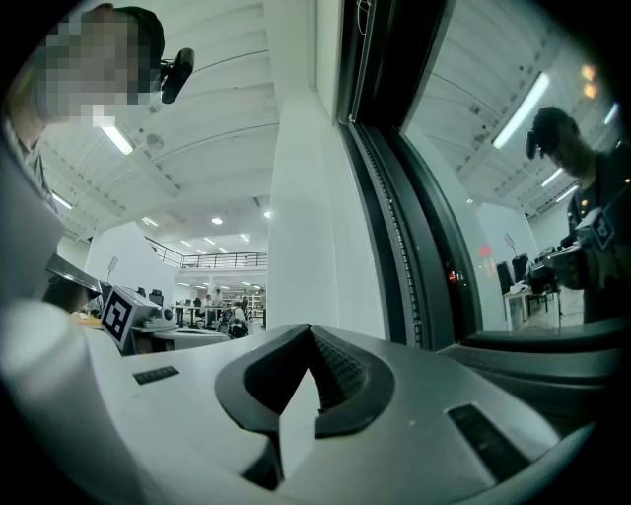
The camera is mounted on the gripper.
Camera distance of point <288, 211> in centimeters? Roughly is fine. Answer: It's 37 cm away.
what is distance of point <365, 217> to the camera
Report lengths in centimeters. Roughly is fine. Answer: About 35 cm from the camera.
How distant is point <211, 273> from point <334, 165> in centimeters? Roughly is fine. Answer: ~436 cm
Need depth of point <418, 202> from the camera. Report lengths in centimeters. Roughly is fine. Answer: 29 cm from the camera.
